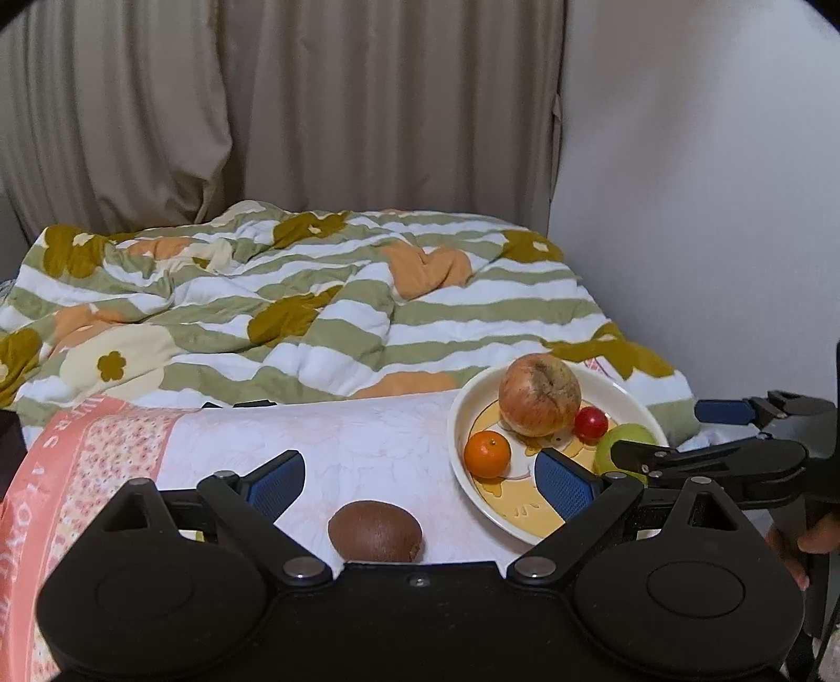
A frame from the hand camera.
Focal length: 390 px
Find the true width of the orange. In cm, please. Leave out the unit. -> 3.6
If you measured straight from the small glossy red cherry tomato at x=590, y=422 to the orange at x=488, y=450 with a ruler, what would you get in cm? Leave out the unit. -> 10.7
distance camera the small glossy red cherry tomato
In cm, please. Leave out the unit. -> 32.4
